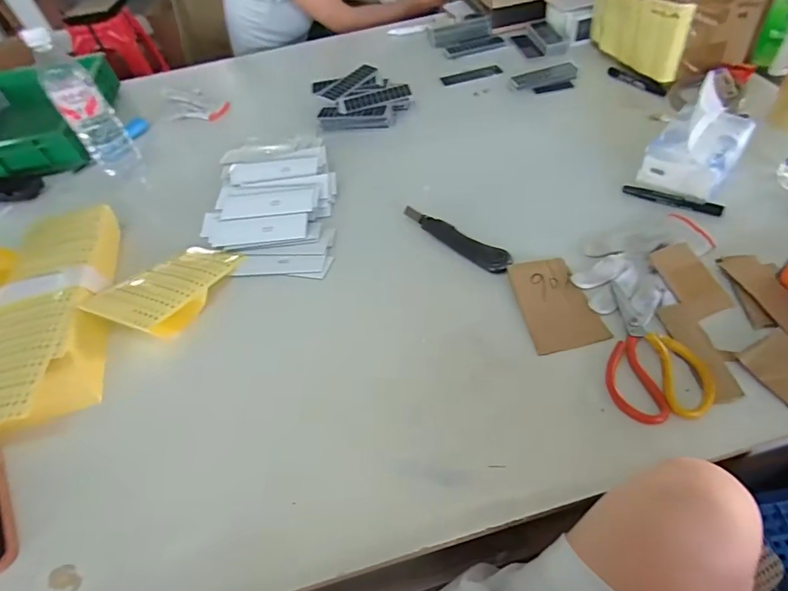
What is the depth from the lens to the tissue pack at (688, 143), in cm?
61.5
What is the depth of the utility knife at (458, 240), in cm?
61.4
